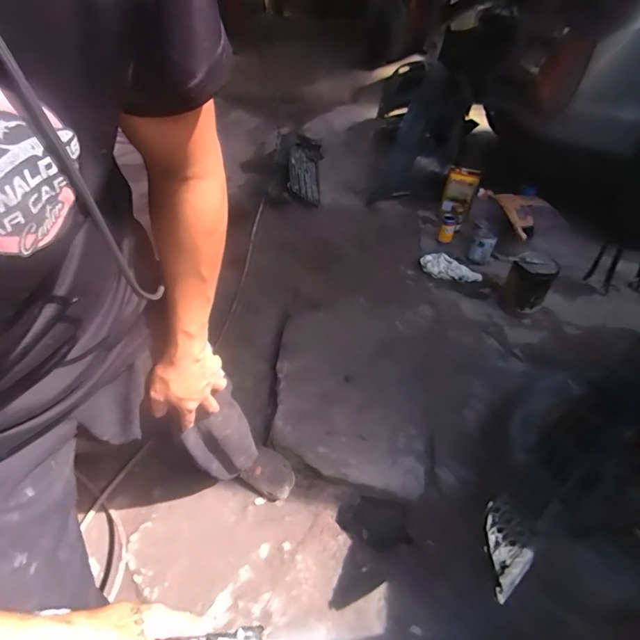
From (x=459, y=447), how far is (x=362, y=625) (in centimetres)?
51.1

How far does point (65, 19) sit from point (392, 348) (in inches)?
51.54

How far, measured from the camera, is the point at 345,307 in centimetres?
160.8

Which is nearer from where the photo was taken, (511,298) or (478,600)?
(478,600)

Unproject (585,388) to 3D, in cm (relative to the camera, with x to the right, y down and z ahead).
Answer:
(79.3, 20.5, 117.6)

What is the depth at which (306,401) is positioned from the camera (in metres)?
1.26

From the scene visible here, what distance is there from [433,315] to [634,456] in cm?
74.2

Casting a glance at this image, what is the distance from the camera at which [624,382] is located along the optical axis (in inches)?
43.76

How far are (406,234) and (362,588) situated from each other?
1.49 meters

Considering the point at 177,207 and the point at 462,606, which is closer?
the point at 177,207

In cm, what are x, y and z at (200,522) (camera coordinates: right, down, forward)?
(-31.5, 53.6, 104.0)

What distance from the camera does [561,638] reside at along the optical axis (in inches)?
31.21

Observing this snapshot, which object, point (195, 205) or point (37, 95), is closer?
point (37, 95)

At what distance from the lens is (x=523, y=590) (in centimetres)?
87.3

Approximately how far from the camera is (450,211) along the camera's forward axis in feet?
6.20

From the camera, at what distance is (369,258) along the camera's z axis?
1883mm

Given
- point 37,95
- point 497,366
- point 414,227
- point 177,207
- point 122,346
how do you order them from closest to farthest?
point 37,95
point 177,207
point 122,346
point 497,366
point 414,227

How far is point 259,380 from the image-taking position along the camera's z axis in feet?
4.59

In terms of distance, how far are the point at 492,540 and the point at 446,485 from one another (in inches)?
12.61

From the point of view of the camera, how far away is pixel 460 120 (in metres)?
2.29

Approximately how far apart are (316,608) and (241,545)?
0.748 ft

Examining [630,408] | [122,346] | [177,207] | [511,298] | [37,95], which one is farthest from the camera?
[511,298]

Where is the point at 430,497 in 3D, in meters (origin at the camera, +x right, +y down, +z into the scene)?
(0.303, 0.483, 1.074)
